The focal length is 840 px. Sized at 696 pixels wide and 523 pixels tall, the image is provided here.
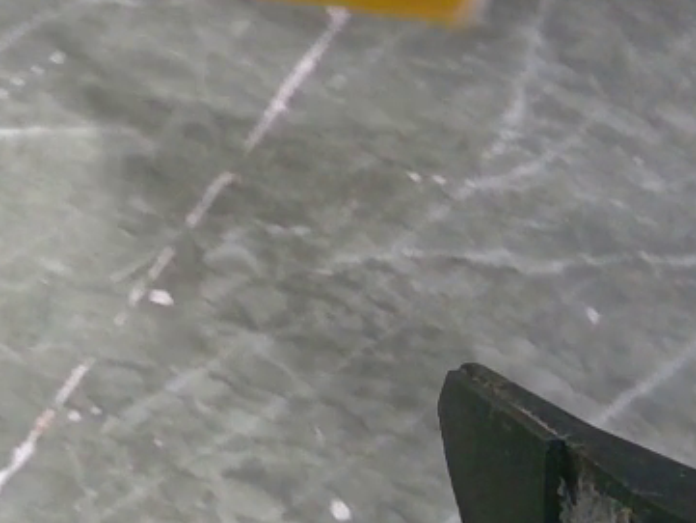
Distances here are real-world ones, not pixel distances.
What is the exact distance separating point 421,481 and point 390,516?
1.8 cm

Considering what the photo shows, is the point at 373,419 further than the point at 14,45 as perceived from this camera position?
No

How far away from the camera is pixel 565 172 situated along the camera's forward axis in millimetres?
381

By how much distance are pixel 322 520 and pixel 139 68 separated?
21.6cm

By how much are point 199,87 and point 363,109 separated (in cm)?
7.5

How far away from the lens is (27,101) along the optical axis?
36.9 cm

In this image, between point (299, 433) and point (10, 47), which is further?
point (10, 47)

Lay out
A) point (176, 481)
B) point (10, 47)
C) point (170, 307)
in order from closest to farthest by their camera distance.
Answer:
point (176, 481)
point (170, 307)
point (10, 47)

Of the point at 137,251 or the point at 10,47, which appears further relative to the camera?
the point at 10,47

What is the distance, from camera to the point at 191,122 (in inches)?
14.70

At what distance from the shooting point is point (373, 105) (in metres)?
0.384

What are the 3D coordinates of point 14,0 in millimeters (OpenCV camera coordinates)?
(-161, -126, 387)

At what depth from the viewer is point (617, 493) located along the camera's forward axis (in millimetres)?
90

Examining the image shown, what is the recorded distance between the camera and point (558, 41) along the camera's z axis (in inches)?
15.88

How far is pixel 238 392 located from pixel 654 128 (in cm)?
21.8

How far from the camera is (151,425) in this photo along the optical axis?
1.072 feet

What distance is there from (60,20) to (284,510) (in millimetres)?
247

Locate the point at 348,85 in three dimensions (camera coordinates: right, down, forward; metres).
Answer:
(-0.001, -0.080, 0.386)

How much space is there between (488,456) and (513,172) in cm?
26.5

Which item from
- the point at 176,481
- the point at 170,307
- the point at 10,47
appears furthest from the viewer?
the point at 10,47

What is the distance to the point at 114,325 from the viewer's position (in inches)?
13.33

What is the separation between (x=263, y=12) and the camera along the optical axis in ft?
1.298

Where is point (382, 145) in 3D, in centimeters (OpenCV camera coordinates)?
(1.4, -5.1, 37.8)
